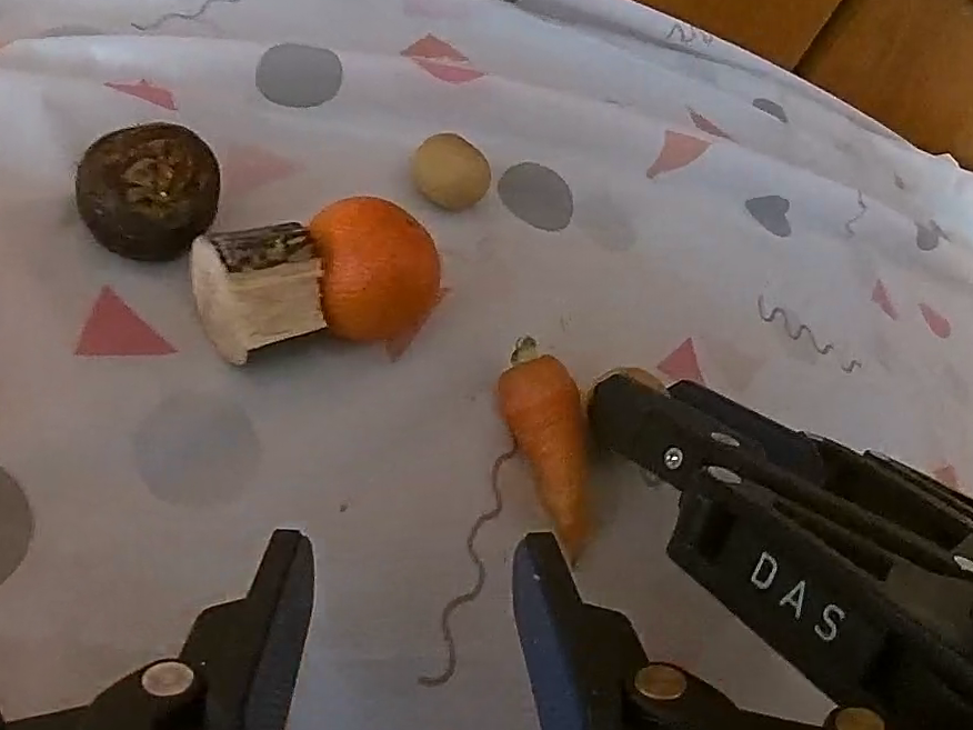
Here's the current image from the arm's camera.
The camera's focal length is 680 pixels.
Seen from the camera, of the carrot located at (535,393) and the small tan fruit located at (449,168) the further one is the small tan fruit.
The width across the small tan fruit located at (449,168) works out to 2.7 centimeters.
